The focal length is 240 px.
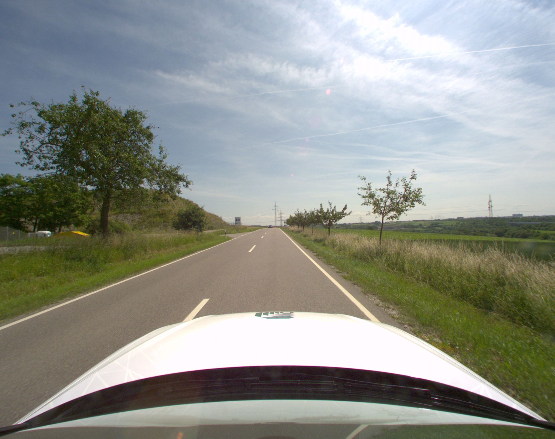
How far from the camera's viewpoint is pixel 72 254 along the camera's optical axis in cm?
875

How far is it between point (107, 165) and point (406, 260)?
1210 centimetres

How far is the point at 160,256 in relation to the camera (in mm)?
12409

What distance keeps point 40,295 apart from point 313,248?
11805 millimetres

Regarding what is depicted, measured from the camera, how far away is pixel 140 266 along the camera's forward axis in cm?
862

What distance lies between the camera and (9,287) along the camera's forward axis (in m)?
5.91

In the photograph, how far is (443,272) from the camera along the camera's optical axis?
6423 millimetres

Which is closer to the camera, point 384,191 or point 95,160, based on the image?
point 95,160

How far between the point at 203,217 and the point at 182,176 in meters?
10.2

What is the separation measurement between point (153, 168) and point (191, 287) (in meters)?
9.34

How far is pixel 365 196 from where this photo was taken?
1227cm

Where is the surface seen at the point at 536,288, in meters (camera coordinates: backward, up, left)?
(-4.68, -1.30, -4.97)

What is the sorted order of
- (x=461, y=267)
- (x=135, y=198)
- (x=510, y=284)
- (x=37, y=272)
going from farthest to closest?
(x=135, y=198) → (x=37, y=272) → (x=461, y=267) → (x=510, y=284)

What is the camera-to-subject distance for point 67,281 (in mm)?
7146

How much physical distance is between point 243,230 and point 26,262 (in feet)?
141

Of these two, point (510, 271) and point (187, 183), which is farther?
point (187, 183)

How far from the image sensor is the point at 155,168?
42.5ft

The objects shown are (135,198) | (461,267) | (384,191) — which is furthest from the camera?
(135,198)

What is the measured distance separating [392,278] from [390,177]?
770 centimetres

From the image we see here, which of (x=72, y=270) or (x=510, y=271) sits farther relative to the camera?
(x=72, y=270)

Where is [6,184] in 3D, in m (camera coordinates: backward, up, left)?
(-34.97, 5.32, 41.35)

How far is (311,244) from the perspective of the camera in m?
16.7

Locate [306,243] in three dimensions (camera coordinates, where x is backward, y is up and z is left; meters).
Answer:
(-17.38, -1.77, -2.12)
